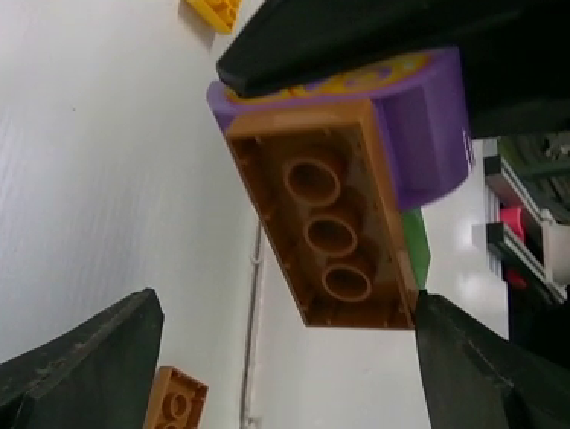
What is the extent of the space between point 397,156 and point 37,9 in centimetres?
22.1

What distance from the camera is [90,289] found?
285 mm

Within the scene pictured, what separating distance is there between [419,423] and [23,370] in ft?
1.73

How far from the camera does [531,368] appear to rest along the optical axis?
0.09 m

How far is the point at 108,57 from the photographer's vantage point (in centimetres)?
31.5

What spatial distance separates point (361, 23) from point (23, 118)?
0.632 feet

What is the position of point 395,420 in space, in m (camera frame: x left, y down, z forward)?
(-0.098, 0.182, 0.519)

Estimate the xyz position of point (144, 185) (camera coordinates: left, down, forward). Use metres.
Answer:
(0.075, -0.015, 0.322)

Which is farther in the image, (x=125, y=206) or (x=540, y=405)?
(x=125, y=206)

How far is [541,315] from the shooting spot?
1.08 m

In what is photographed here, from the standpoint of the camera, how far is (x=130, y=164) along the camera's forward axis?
12.46 inches

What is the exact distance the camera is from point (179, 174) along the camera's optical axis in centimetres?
34.6

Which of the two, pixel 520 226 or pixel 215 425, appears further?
pixel 520 226

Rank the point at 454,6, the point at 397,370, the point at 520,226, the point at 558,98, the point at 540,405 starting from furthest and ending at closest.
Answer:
the point at 520,226 → the point at 397,370 → the point at 558,98 → the point at 454,6 → the point at 540,405

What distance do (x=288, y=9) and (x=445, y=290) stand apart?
57.7 cm

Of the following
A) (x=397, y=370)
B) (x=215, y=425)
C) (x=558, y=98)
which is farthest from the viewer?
(x=397, y=370)

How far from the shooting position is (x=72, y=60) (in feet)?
0.97

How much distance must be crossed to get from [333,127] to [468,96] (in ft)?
0.17

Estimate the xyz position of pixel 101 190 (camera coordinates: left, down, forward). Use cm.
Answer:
(9.0, -1.2, 29.9)

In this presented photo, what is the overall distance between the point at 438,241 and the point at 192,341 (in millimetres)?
405

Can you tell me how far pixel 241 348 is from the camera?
0.37m

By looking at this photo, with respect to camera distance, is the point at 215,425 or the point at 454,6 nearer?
the point at 454,6

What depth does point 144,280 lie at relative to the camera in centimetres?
31.3
